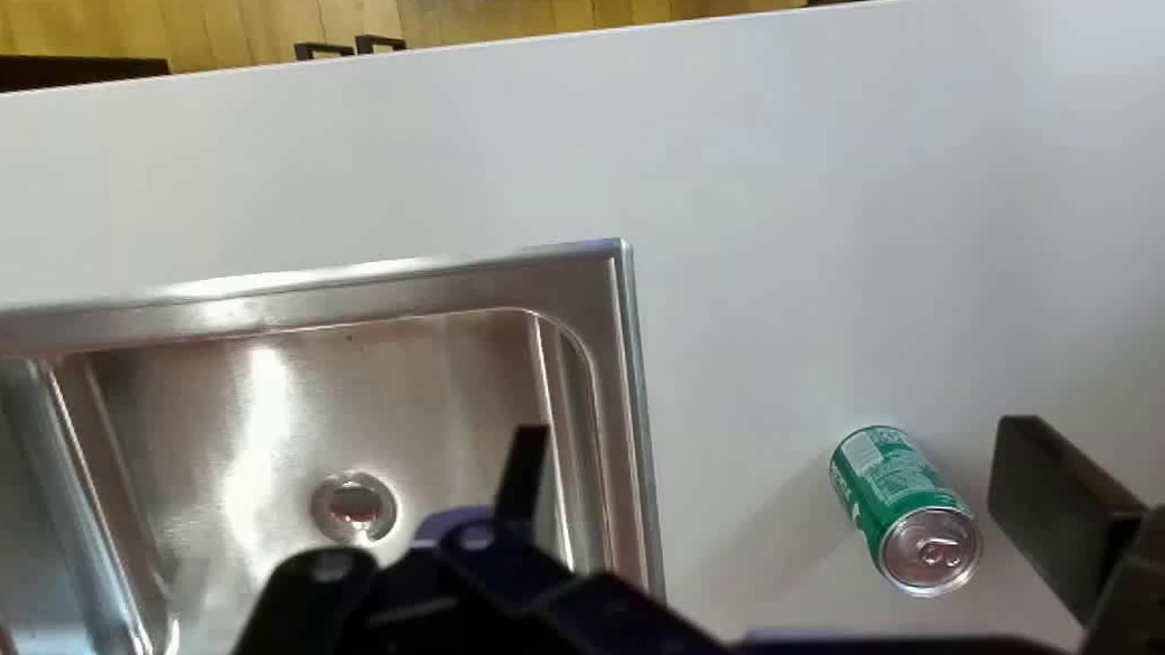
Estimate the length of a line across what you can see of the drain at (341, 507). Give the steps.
Physical span ≈ 6.5 cm
Edges: (310, 507), (395, 507)
Span in the image = 395 - 310 = 85 px
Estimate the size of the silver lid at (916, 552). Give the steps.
Physical span ≈ 5.2 cm
Edges: (881, 552), (979, 552)
Span in the image = 979 - 881 = 98 px
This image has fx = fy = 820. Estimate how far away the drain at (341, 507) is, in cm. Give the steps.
Depth = focal length * physical span / span in the image = 820 * 6.5 / 85 = 62.7 cm
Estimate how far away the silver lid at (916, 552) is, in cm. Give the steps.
Depth = focal length * physical span / span in the image = 820 * 5.2 / 98 = 43.5 cm
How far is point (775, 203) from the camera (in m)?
0.461
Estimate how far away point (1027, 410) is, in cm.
50.2
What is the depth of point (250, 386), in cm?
58.7
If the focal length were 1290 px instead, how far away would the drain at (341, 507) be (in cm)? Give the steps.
Depth = focal length * physical span / span in the image = 1290 * 6.5 / 85 = 98.6 cm
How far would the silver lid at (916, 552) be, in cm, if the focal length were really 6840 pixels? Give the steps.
Depth = focal length * physical span / span in the image = 6840 * 5.2 / 98 = 362.9 cm
